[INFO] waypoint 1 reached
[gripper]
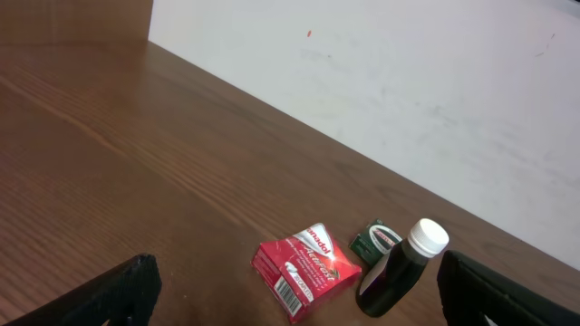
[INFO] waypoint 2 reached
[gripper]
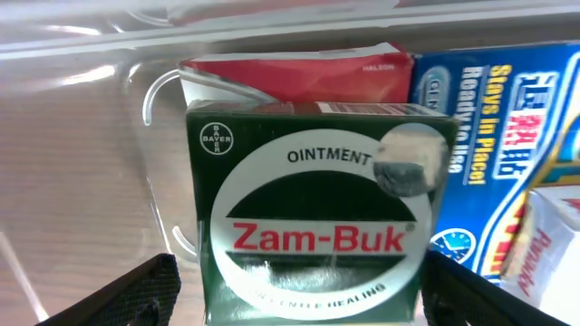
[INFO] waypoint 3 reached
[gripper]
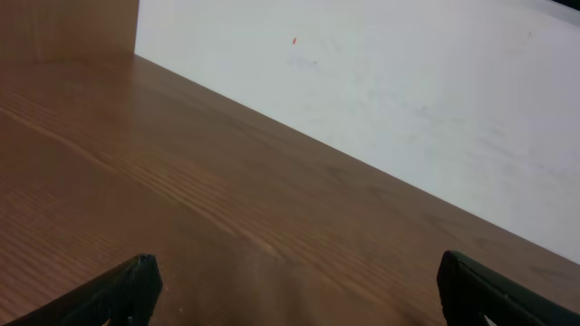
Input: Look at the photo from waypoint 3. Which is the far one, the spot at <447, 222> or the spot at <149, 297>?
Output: the spot at <447, 222>
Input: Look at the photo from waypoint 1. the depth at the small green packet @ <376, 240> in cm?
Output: 36.1 centimeters
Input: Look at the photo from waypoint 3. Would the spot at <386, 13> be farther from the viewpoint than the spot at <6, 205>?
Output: yes
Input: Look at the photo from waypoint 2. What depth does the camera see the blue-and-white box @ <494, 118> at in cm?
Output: 10.0 centimeters
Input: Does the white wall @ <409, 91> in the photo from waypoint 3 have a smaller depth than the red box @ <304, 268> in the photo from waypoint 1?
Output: no
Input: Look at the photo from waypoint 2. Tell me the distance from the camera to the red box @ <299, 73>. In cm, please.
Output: 9.0 centimeters
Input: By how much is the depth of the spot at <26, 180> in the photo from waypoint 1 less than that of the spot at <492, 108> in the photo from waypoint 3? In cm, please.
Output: 23.5 centimeters
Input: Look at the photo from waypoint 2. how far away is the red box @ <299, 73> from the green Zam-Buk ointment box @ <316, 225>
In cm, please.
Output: 4.6 centimeters
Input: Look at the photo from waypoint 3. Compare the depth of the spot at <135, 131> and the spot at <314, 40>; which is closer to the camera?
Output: the spot at <135, 131>
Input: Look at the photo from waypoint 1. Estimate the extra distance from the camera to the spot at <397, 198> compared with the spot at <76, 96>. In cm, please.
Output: 11.1 centimeters
